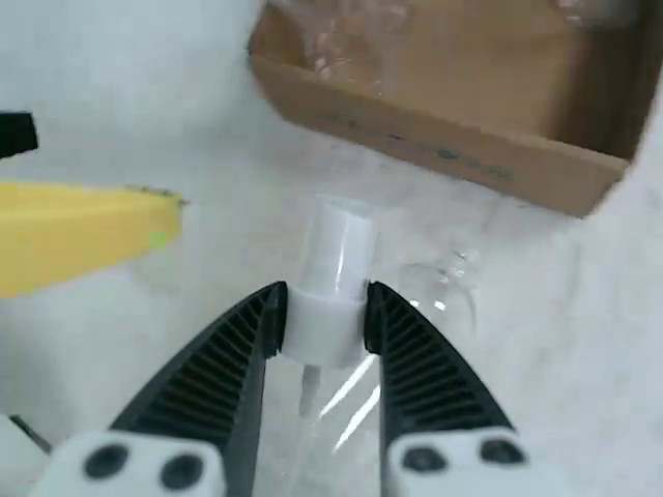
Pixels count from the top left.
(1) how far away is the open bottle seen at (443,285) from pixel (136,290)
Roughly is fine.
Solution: 16 cm
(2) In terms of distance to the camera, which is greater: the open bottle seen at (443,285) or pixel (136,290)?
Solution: Pixel (136,290)
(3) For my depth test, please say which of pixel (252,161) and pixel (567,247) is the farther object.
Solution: Pixel (252,161)
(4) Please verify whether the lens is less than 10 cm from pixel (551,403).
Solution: No
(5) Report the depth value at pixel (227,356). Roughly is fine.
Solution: 10 cm
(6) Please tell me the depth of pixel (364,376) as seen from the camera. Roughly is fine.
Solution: 21 cm
